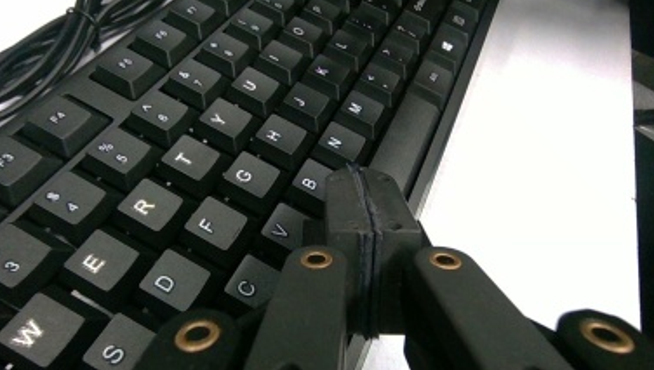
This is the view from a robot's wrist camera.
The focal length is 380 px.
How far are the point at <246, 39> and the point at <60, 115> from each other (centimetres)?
Somewhere around 7.3 centimetres.
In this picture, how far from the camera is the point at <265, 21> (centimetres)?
About 15.5 centimetres.
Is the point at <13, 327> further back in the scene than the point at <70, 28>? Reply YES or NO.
NO
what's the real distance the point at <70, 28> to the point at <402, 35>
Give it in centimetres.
Just about 13.9 centimetres.
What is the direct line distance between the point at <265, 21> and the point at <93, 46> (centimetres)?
My estimate is 7.4 centimetres.
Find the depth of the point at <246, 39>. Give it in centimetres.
Close to 15.2 centimetres.
